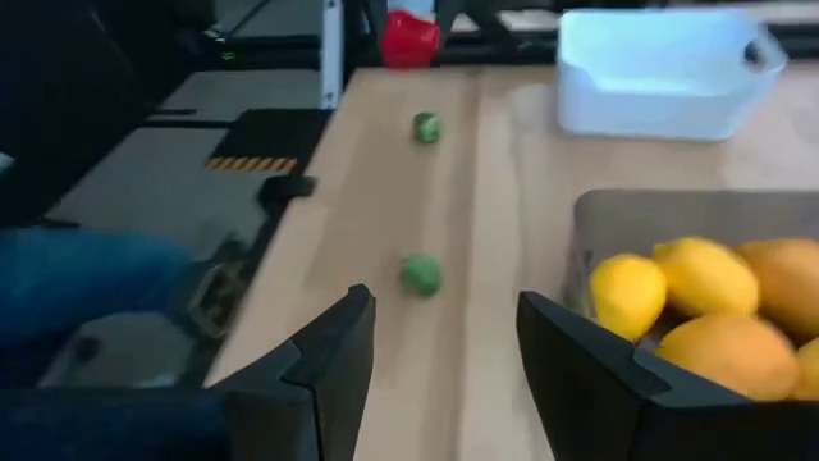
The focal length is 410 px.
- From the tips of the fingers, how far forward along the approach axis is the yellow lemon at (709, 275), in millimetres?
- Still 143 mm.
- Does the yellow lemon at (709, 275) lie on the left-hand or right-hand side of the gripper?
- Should be right.
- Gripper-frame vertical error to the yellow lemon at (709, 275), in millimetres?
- It's 64 mm down in the gripper's frame.
